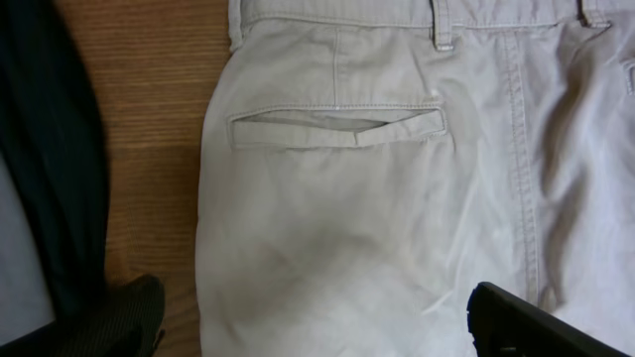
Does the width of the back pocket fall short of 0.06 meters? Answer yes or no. yes
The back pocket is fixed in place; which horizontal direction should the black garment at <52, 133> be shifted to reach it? right
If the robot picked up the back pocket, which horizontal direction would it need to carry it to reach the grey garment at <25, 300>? left
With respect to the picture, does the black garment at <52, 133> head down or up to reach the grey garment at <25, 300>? down
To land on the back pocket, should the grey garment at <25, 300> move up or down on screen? up
